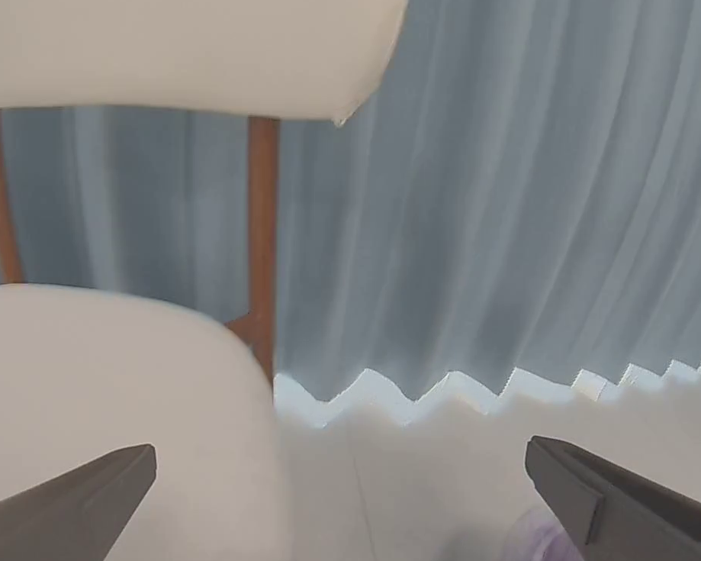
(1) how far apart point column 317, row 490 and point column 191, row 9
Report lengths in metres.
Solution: About 0.720 m apart.
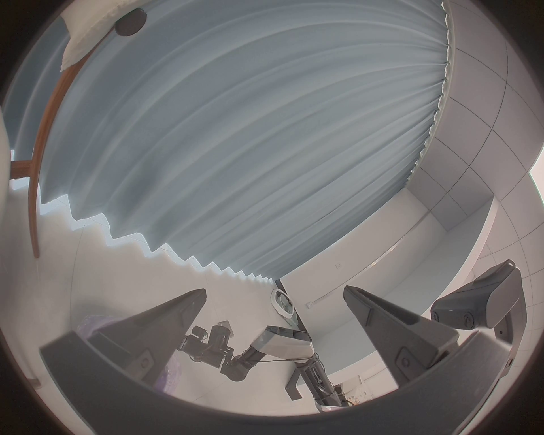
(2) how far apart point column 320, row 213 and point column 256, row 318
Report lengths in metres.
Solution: About 1.094 m apart.
